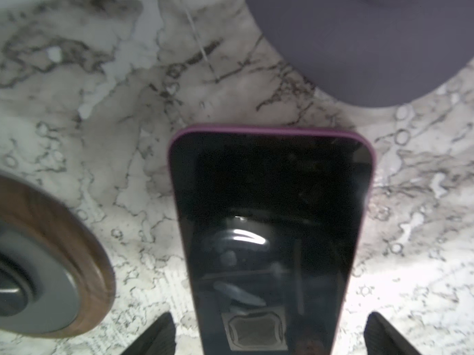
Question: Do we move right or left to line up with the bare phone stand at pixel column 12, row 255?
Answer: Should be left.

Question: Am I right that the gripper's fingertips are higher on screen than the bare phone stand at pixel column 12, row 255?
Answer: No.

